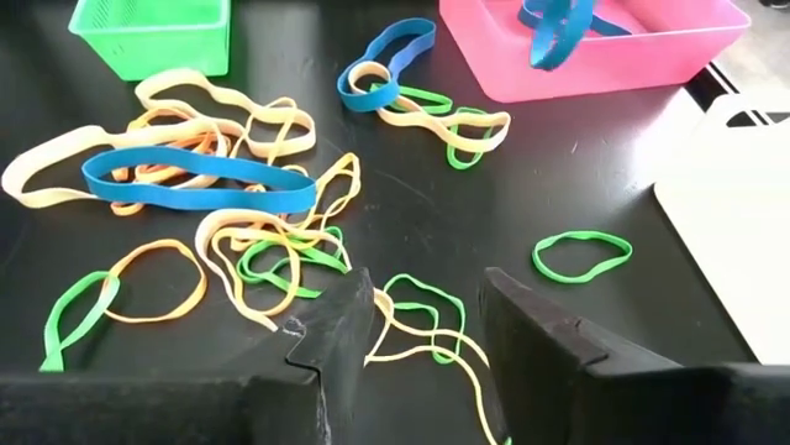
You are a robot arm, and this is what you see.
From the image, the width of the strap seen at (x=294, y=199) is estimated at 0.04 metres.
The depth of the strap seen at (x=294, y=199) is 0.27 metres.
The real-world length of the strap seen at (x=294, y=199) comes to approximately 0.16 metres.
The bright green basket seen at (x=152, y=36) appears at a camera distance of 0.31 metres.
